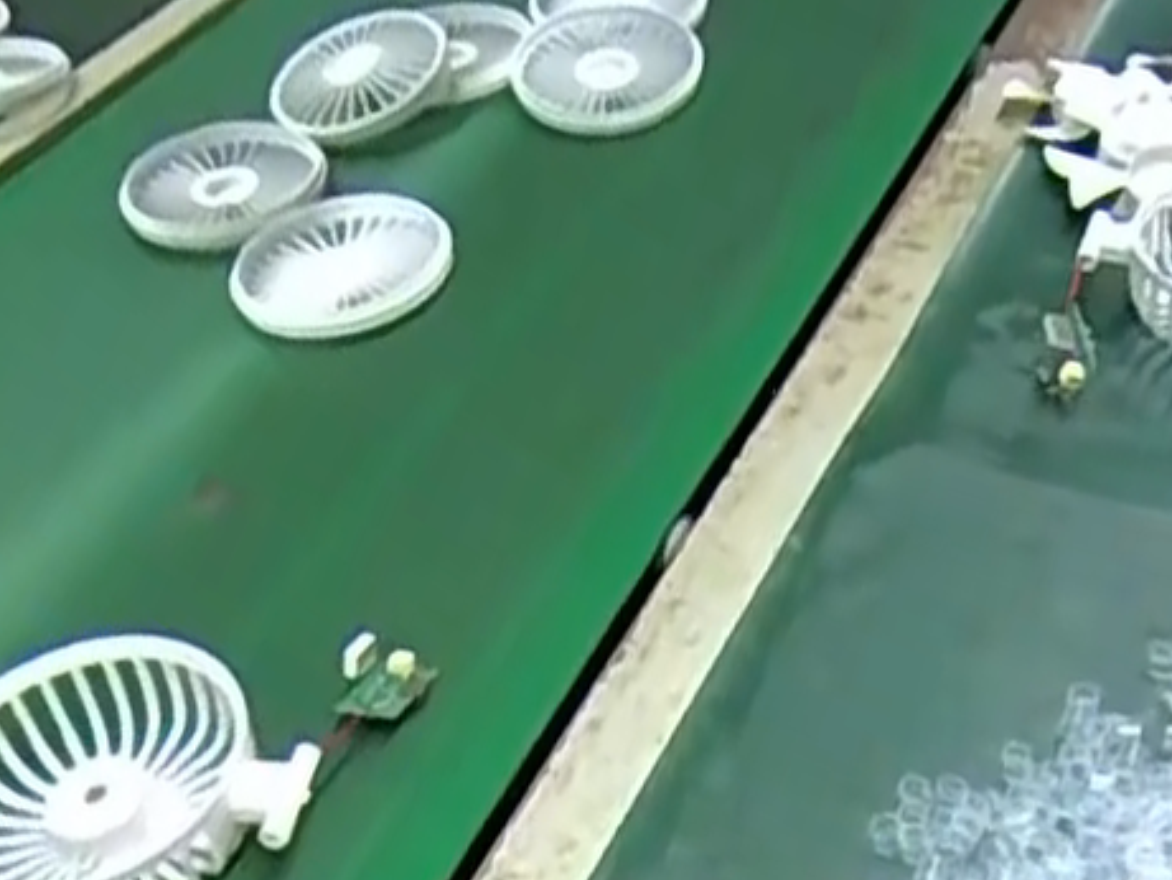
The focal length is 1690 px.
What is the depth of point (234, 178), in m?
0.732
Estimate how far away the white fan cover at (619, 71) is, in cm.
80.3
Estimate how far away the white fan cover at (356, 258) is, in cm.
69.2
